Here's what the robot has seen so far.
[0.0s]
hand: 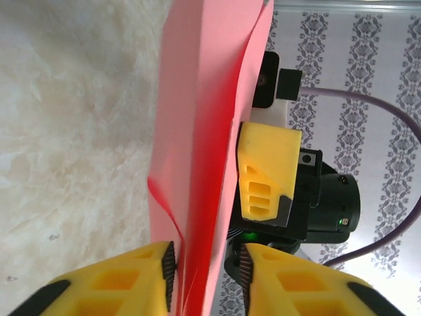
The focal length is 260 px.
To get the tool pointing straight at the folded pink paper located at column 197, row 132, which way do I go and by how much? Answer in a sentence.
Move 0.004 meters to the left and 0.040 meters up to align with the folded pink paper located at column 197, row 132.
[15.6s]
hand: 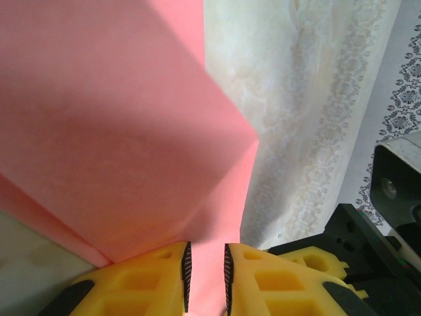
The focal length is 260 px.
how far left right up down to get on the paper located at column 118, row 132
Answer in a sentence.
That's 0.021 meters to the left and 0.052 meters up.
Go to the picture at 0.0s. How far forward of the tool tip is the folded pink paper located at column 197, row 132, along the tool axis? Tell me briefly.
0.019 meters ahead.
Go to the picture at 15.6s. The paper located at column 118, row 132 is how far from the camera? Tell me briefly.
Around 0.059 meters.
